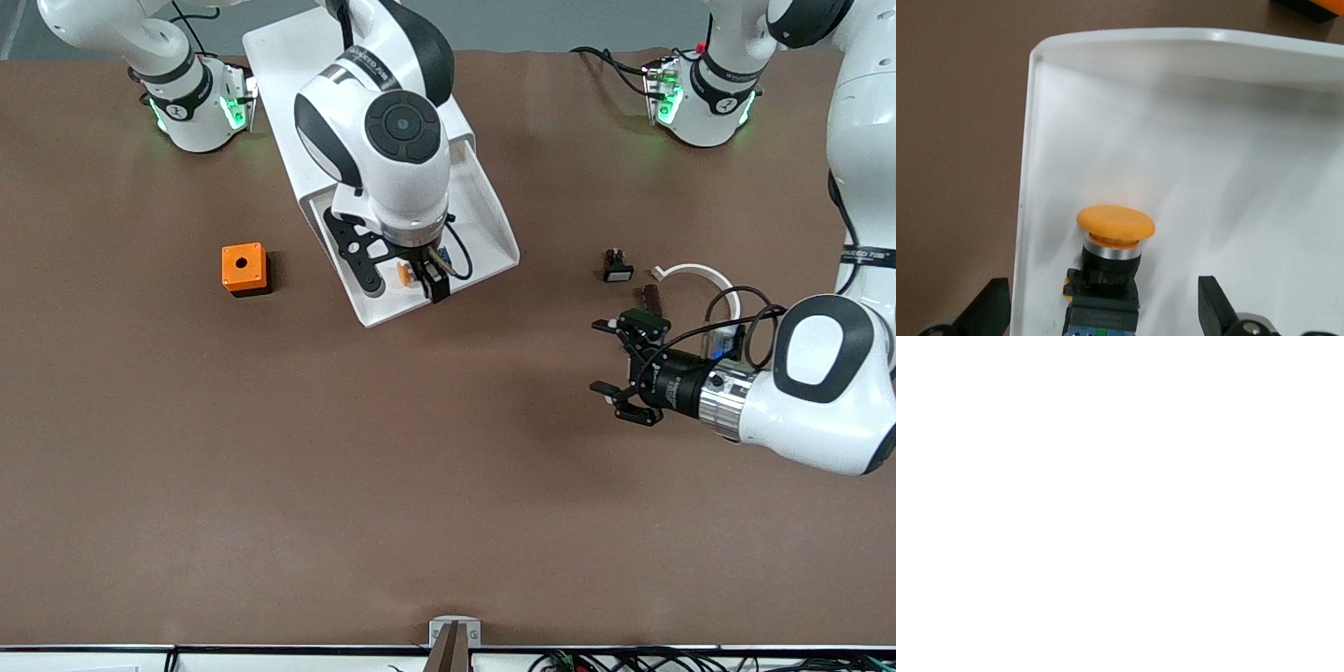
> How far from the camera would you say the button at x=1109, y=255 is, in centimetres? Number only.
15.4
> Need depth of the point at x=1164, y=206 from the camera. Measure in centimetres. Number only.
18.3
> I'd like the distance from the camera to the point at x=1129, y=323. Measure in centimetres. Number only.
15.1
> The button at x=1109, y=255 and the point at x=898, y=6: distance, in centimetres? Number only.
37.2
> What's the distance from my viewpoint to the point at x=898, y=6, in centimetres? Number only.
34.6
> Next, the distance between the point at x=1063, y=228 and the point at x=1164, y=206. Measure in centimetres. Number only.
5.8
> How long would a straight line from the point at x=907, y=89 to the point at x=1216, y=85 be, in centimetres? Number only.
34.5
> Range to the point at x=1216, y=85, in centimetres? Number only.
17.5
